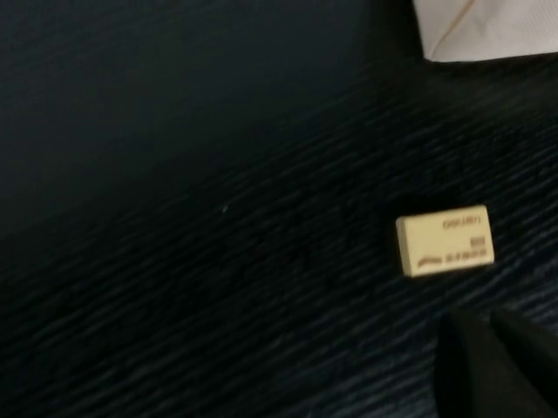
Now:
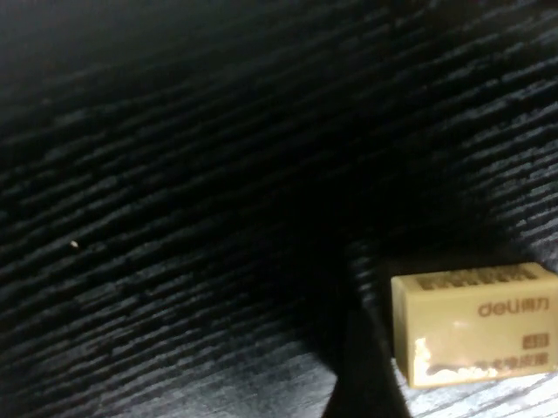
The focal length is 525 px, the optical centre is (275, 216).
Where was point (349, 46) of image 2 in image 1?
[358, 102]
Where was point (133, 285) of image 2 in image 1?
[255, 231]
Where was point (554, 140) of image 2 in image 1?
[471, 141]
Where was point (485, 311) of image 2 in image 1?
[446, 225]
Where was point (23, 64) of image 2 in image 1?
[200, 121]
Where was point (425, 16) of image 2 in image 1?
[394, 86]
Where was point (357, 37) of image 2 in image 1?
[362, 98]
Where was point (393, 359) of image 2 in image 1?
[402, 268]
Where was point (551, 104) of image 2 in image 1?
[465, 123]
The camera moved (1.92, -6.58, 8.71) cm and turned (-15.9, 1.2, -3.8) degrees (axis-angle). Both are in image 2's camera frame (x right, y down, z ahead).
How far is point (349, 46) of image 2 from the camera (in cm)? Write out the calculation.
Match in image 1: (358, 102)
Lens distortion: small
With the camera's turn undone = (358, 102) rotated by (15.9, -1.2, 3.8) degrees = (368, -58)
Parallax in y = -58 - 46 = -104 px
Pixels from centre = -58 - 216 = -274 px
Depth = (focal length · move down - pixels from centre · move ahead) / parallax = (525 · (-6.58) - (-274) · 8.71) / (-104) = (-3454.5 - (-2386.54)) / (-104) = -1067.96 / (-104) = 10.3 cm
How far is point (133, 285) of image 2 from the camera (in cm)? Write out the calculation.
Match in image 1: (255, 231)
Lens distortion: small
With the camera's turn undone = (255, 231) rotated by (15.9, -1.2, 3.8) degrees = (247, 81)
Parallax in y = 81 - 285 = -204 px
Pixels from centre = 81 - 216 = -135 px
Depth = (focal length · move down - pixels from centre · move ahead) / parallax = (525 · (-6.58) - (-135) · 8.71) / (-204) = (-3454.5 - (-1175.85)) / (-204) = -2278.65 / (-204) = 11.2 cm
